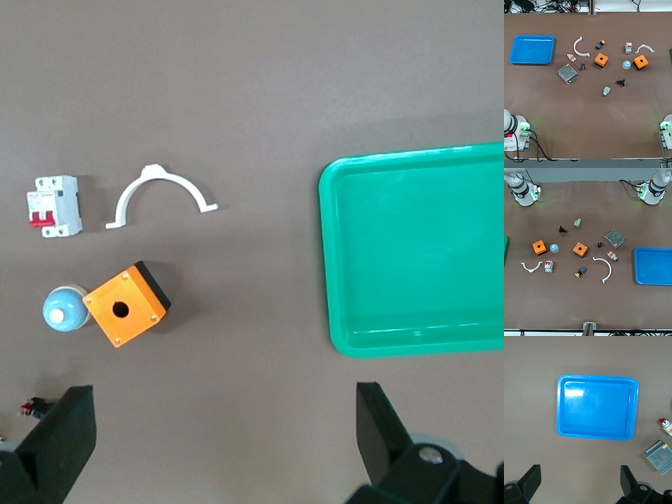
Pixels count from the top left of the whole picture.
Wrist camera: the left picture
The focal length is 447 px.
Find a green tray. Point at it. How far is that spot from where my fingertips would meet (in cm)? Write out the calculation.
Where the fingertips would meet: at (225, 392), depth ≈ 16.4 cm
Green tray: at (457, 246), depth ≈ 58.3 cm
Ahead = object depth - fingertip depth = 58.3 - 16.4 = 41.9 cm
Right of the fingertips ≈ 27.7 cm
Down from the fingertips ≈ -3.7 cm
Distance = √(ahead² + right² + down²) = √(41.9² + 27.7² + (-3.7)²) = 50.4 cm
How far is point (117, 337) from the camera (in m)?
0.566
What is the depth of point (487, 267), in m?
0.584
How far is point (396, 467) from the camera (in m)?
0.102
